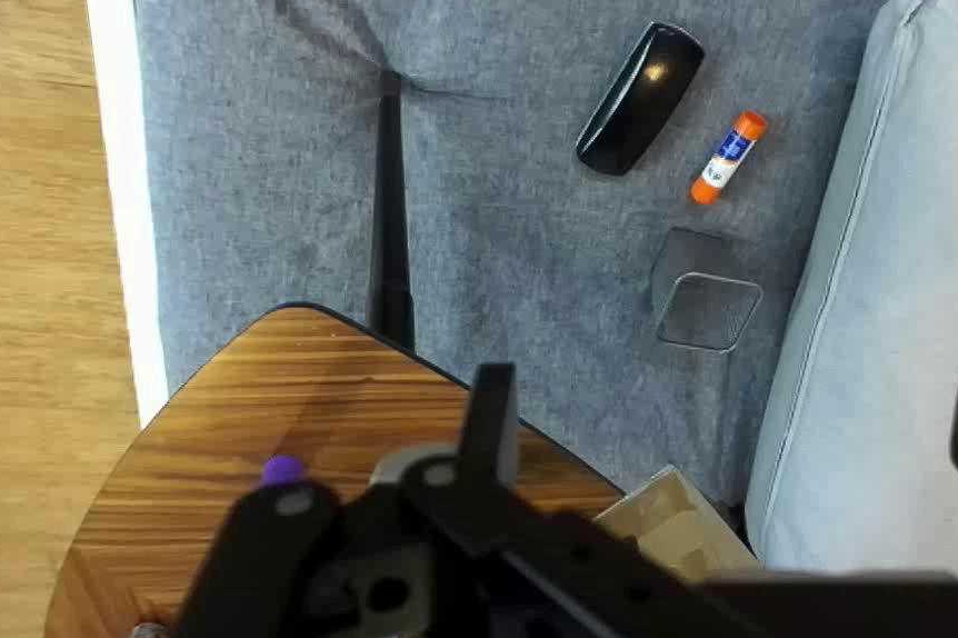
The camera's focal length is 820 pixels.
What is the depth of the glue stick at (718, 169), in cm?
78.9
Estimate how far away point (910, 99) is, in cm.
70.0
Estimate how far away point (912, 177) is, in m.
0.72
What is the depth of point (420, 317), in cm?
84.8
